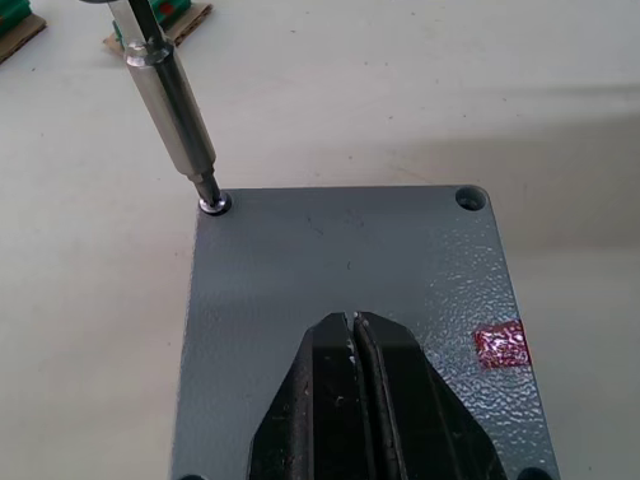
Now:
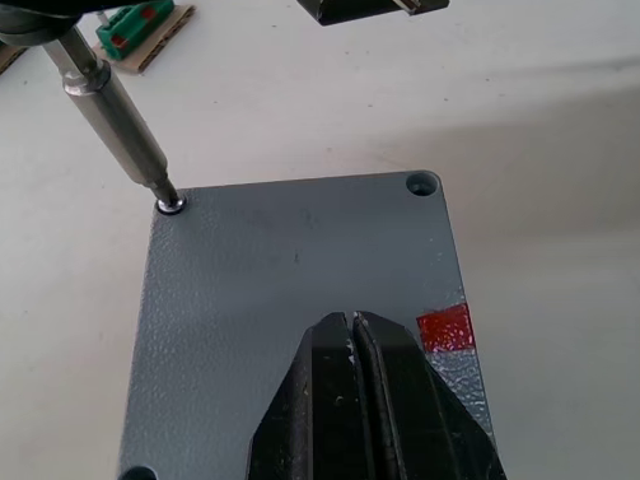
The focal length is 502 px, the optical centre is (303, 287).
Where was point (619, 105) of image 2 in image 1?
[627, 130]
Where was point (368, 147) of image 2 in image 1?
[388, 157]
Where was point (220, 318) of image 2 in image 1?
[276, 324]
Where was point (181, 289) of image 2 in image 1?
[234, 292]
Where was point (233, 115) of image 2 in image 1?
[253, 117]
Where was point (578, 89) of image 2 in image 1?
[589, 113]
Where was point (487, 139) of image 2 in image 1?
[504, 156]
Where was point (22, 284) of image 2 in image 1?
[33, 278]
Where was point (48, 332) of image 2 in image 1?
[62, 330]
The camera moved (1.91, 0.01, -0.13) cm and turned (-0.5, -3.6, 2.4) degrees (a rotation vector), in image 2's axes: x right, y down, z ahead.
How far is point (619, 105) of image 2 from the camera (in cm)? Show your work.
Same point in image 1: (627, 130)
Lens distortion: small
With the camera's turn undone = (627, 130) rotated by (0.5, 3.6, -2.4) degrees = (667, 103)
Disparity in x = 667 - 619 = 48 px
Pixels from centre = 667 - 303 = 364 px
Depth = (focal length × move right - pixels from centre × move ahead) / disparity = (502 × 1.91 - 364 × (-0.13)) / 48 = (958.82 - (-47.32)) / 48 = 1006.14 / 48 = 21.0 cm
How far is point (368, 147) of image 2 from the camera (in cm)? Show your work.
Same point in image 1: (388, 157)
Lens distortion: small
With the camera's turn undone = (388, 157) rotated by (0.5, 3.6, -2.4) degrees = (415, 146)
Disparity in x = 415 - 368 = 47 px
Pixels from centre = 415 - 303 = 112 px
Depth = (focal length × move right - pixels from centre × move ahead) / disparity = (502 × 1.91 - 112 × (-0.13)) / 47 = (958.82 - (-14.56)) / 47 = 973.38 / 47 = 20.7 cm
